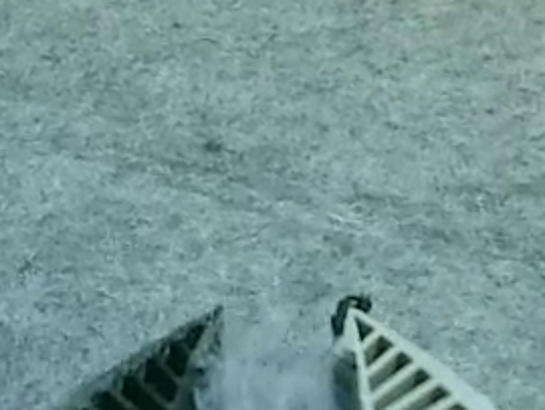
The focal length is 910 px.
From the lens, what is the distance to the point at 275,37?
0.27 metres

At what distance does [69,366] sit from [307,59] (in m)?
0.11

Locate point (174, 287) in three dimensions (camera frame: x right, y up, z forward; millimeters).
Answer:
(-24, -20, 224)

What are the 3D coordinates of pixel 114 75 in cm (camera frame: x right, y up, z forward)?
(-4.7, 3.8, 26.6)

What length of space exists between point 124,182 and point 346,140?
61 millimetres

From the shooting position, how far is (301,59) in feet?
0.85

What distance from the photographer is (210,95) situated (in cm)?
25.7

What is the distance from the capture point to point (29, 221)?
0.790 ft

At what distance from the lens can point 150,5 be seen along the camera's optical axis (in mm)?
280

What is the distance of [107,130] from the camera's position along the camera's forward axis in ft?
0.84

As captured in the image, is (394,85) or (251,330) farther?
(394,85)

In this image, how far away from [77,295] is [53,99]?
67 millimetres

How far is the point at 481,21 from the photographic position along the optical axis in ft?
0.85

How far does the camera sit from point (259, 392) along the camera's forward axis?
0.21m

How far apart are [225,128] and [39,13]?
3.17 inches

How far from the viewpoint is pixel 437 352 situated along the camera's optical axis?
0.672 ft

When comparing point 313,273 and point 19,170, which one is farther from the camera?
point 19,170

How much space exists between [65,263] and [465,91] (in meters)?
0.12

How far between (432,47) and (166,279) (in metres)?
0.10

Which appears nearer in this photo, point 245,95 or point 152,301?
point 152,301

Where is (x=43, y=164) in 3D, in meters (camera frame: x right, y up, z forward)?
(-0.064, 0.011, 0.251)
